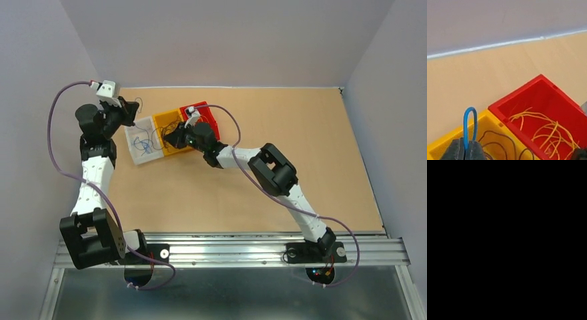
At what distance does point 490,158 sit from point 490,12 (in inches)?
11.32

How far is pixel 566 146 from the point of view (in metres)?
0.49

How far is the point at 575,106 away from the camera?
460mm

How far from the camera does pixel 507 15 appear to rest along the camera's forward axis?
1.986 ft

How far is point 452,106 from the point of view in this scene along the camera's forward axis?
1.673ft

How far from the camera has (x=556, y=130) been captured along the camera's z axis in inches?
19.48

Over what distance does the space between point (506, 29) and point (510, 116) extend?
22.9 centimetres

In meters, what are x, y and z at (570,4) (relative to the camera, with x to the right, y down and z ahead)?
(0.132, -0.159, 0.656)

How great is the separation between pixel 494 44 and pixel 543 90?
200 mm

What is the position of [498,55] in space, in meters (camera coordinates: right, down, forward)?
(-0.018, -0.050, 0.622)

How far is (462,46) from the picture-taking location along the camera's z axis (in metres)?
0.61

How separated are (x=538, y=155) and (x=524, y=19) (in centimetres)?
33.5

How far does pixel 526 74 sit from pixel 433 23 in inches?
8.12

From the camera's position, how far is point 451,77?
0.56m

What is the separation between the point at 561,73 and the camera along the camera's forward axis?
61.8 centimetres

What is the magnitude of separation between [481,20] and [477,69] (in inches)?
3.76

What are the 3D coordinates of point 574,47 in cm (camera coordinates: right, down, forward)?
(14.9, -7.2, 68.5)

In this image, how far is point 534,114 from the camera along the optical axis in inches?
19.98
